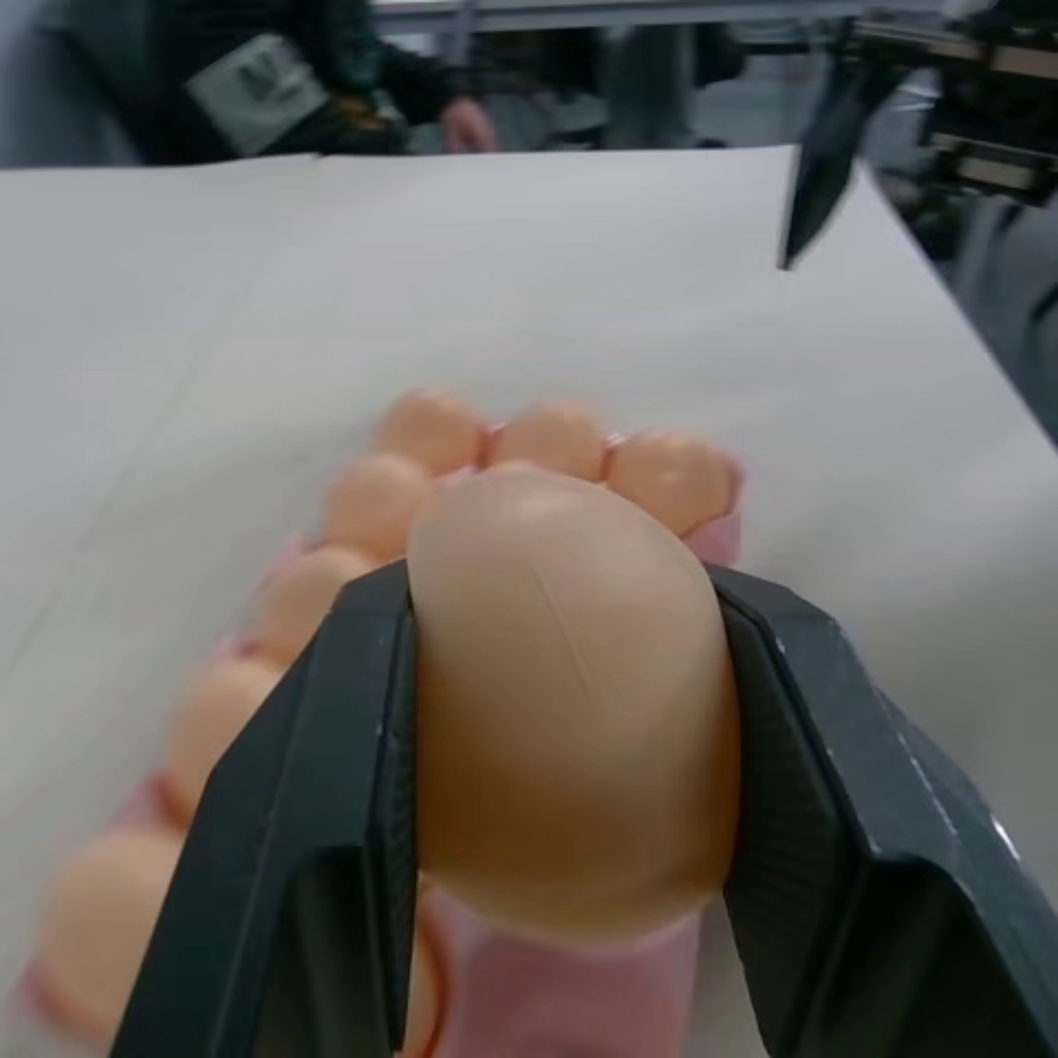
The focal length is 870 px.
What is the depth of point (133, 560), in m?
0.336
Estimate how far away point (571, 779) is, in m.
0.076
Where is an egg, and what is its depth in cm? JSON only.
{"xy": [574, 673], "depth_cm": 7.7}
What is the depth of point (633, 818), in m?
0.076
